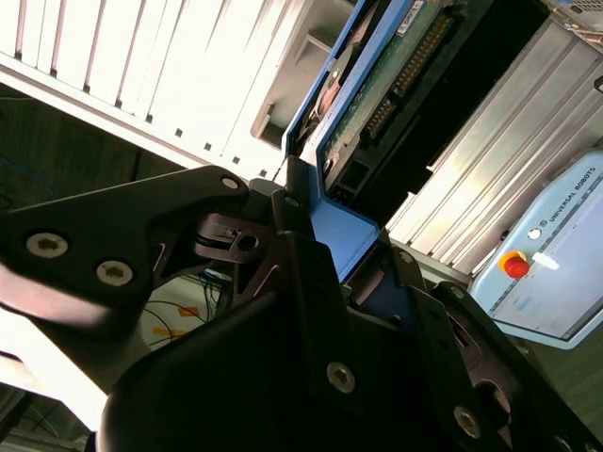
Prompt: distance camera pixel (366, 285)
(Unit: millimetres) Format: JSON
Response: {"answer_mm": 129}

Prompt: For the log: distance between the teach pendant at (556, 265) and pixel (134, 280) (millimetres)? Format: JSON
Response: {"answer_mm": 603}

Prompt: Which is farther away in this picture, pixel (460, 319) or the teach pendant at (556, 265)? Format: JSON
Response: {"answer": "teach pendant at (556, 265)"}

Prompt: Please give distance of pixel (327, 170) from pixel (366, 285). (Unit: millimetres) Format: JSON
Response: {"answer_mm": 46}

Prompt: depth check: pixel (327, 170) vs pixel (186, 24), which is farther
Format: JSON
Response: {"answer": "pixel (186, 24)"}

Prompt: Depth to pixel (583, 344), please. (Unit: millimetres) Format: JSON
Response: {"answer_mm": 1785}

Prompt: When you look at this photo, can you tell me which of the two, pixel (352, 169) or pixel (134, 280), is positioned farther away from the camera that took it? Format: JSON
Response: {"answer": "pixel (352, 169)"}

